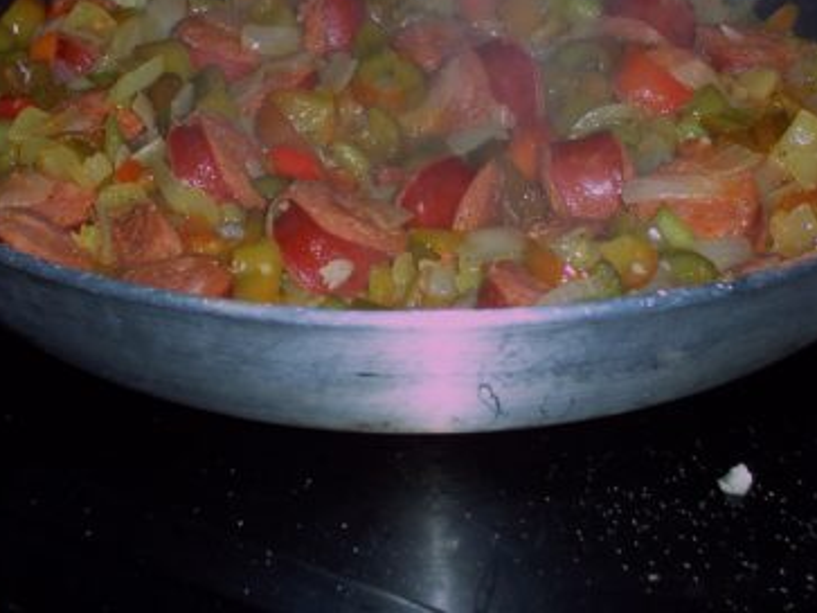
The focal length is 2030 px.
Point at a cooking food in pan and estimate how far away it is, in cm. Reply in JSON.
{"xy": [415, 125], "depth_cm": 51.6}
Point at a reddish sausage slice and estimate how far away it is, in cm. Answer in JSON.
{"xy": [183, 276], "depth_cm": 45.0}
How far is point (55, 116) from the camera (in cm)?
51.5
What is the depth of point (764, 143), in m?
0.496
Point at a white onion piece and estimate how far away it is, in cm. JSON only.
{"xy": [671, 188], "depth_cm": 47.6}
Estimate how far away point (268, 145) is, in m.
0.507
